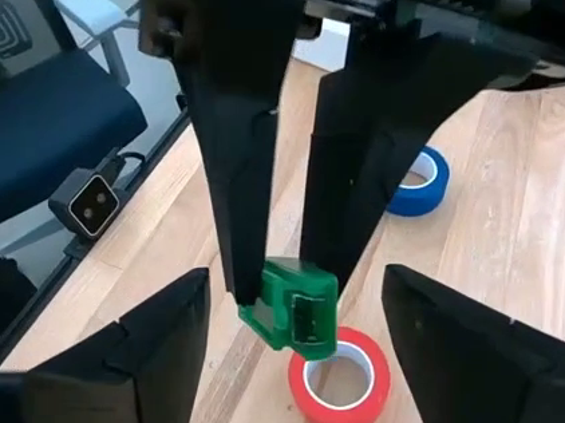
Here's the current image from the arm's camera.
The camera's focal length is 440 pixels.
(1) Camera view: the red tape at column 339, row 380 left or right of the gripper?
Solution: From what I can see, right.
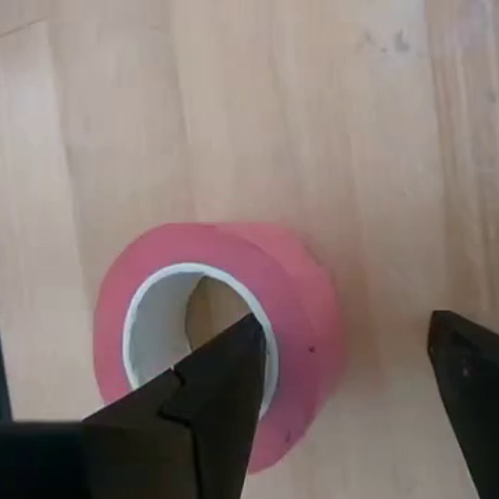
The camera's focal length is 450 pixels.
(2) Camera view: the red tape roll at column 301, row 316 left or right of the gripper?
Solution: From what I can see, left.
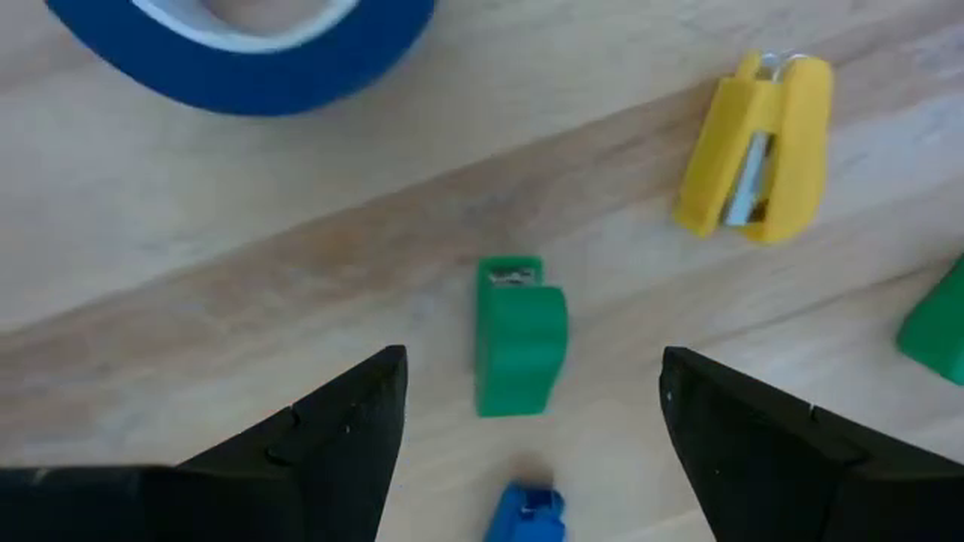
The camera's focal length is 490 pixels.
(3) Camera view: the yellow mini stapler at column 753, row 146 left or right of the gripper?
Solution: From what I can see, right.
